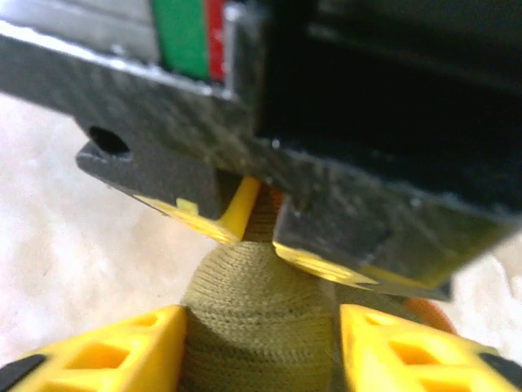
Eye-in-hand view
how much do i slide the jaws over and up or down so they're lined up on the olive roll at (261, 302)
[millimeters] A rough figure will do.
left: 1 millimetre, up: 8 millimetres
